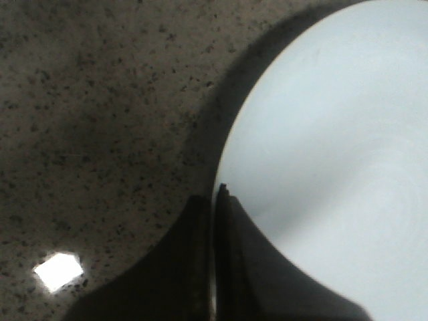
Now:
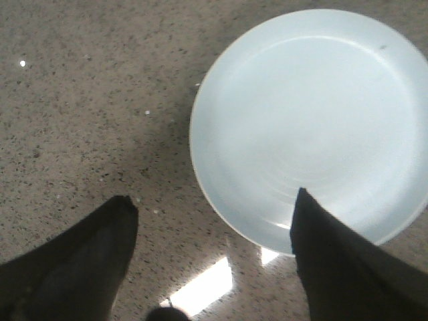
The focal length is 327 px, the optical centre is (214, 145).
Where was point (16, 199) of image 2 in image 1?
out of view
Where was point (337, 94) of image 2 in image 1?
[418, 149]
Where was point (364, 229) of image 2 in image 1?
out of view
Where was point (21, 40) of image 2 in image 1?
out of view
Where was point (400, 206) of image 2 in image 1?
out of view
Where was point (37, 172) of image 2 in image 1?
out of view
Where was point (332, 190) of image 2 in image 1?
[395, 297]
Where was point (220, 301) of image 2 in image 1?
out of view
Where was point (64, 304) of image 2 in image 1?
on the gripper
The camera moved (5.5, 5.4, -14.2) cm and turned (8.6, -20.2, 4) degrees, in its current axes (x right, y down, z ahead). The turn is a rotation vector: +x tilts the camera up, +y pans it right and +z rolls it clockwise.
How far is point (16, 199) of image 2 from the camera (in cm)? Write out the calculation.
Same point in image 1: out of view, so can't triangulate
Estimated depth: about 27.5 cm
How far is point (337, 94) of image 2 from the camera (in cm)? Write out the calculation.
Same point in image 1: (418, 149)
Lens distortion: small
With the camera's turn undone = (418, 149) rotated by (-8.6, 20.2, -4) degrees = (641, 185)
Shift in x = 641 - 337 = 304 px
Pixels from centre = 641 - 214 = 427 px
Depth = (focal length * move right - pixels from centre * move ahead) / shift = (327 * 5.5 - 427 * (-14.2)) / 304 = (1798.5 - (-6063.4)) / 304 = 7861.9 / 304 = 25.9 cm
